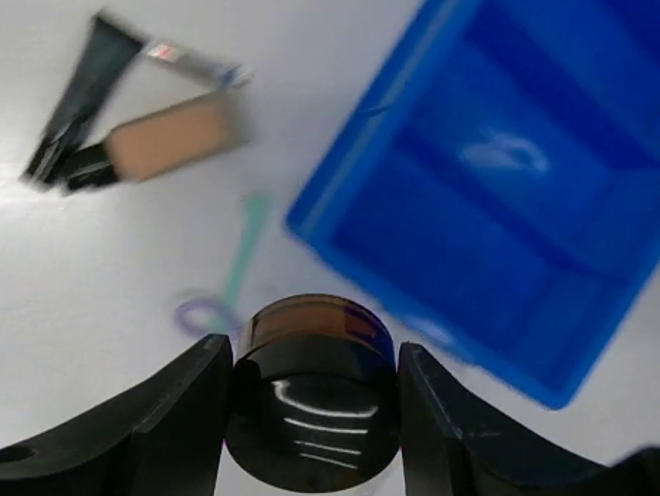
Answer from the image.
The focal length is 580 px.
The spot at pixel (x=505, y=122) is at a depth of 39.3cm.
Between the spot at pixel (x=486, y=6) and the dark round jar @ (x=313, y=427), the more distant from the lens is the spot at pixel (x=486, y=6).
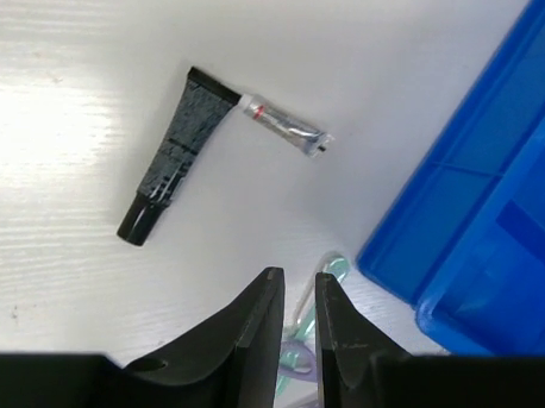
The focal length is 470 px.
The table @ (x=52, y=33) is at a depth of 23.7cm.
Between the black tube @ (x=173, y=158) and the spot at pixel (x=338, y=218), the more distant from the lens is the spot at pixel (x=338, y=218).
